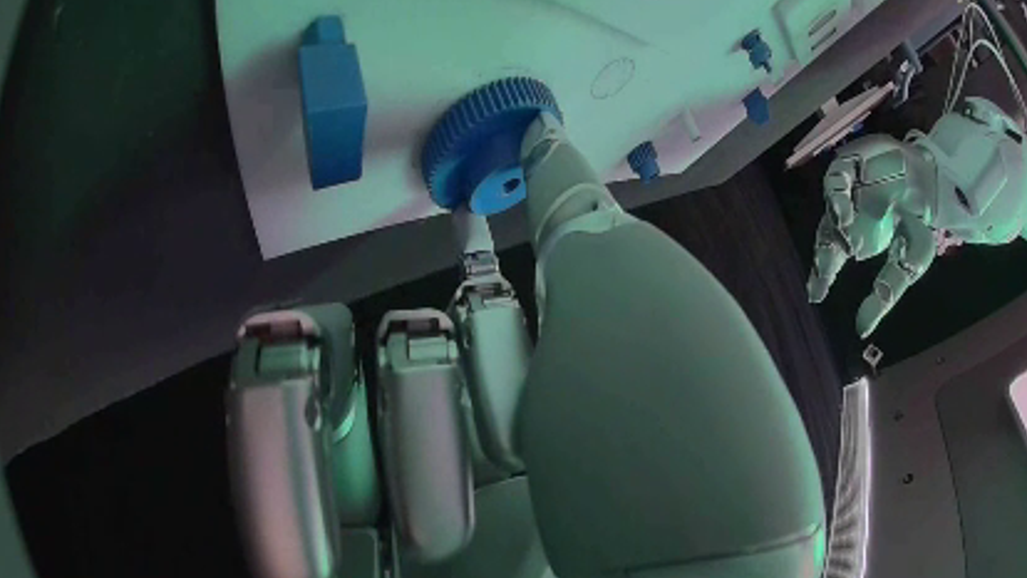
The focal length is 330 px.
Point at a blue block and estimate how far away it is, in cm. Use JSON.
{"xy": [328, 68], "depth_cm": 5.2}
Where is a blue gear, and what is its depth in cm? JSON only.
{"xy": [472, 155], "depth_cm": 11.2}
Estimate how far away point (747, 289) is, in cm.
124.7
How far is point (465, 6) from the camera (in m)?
0.07
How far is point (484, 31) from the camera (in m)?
0.08
